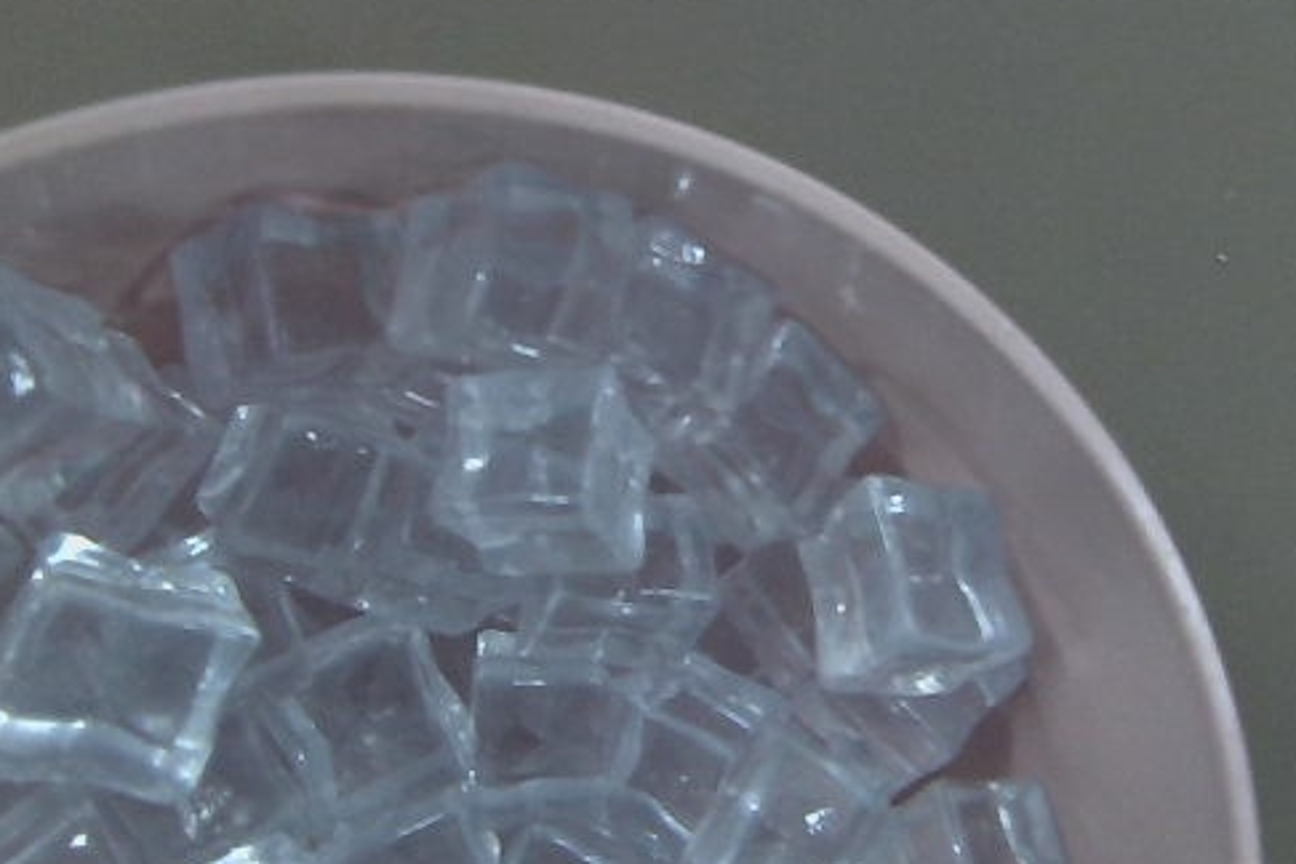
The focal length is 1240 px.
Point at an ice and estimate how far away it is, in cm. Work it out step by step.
Location: (116, 660)
Edge pixels: (92, 783), (140, 564)
Size in the image = sqrt((140 - 92)**2 + (783 - 564)**2) = 224 px
True size ~ 2.5 cm
Depth = focal length * true size / size in the image = 1240 * 2.5 / 224 = 13.8 cm
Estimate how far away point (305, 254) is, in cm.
14.8
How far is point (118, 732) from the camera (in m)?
0.145
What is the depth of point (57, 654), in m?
0.144
